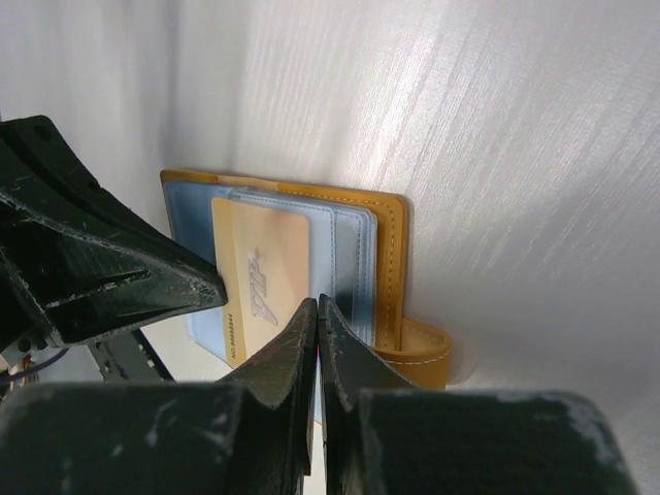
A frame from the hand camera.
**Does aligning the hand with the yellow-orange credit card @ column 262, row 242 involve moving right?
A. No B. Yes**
A

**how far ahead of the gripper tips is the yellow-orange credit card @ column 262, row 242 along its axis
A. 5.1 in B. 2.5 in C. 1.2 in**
C

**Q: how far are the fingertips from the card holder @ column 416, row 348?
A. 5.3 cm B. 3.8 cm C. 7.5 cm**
B

